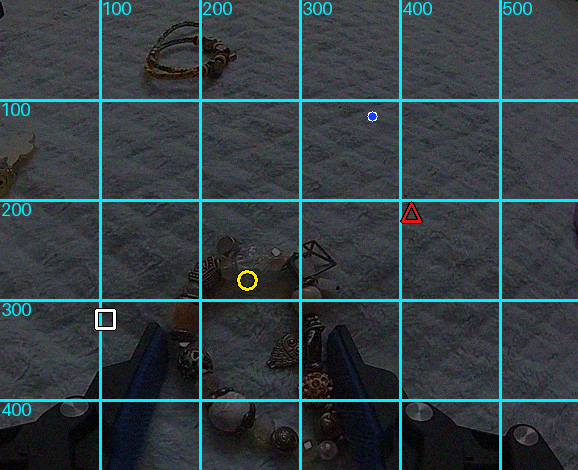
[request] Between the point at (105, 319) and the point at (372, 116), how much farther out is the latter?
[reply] 2.7 in behind.
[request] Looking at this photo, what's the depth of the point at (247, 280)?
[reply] Estimated at 4.8 in.
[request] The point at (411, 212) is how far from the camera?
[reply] Around 5.7 in.
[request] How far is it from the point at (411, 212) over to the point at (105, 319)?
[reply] approx 4.7 in
